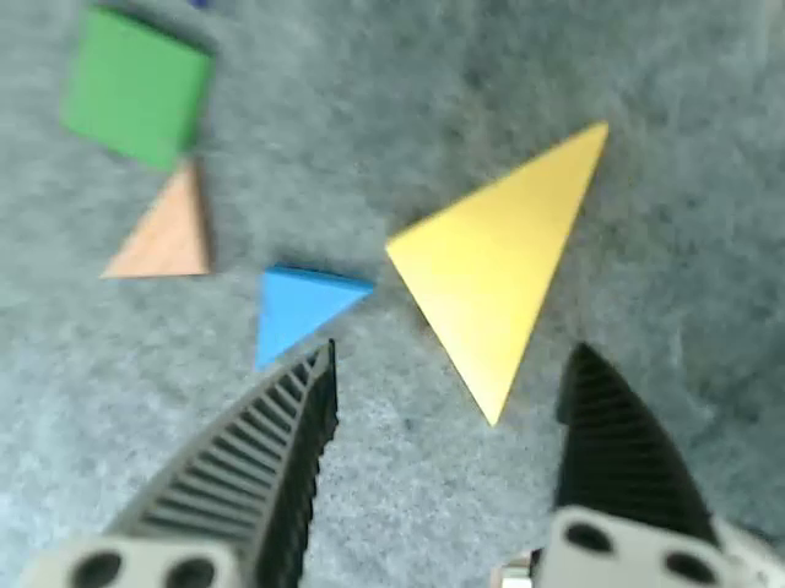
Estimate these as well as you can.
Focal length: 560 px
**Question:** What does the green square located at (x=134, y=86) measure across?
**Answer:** Approx. 1.3 inches

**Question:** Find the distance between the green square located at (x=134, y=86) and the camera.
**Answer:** Approx. 5.8 inches

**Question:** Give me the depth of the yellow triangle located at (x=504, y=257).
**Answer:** Approx. 6.2 inches

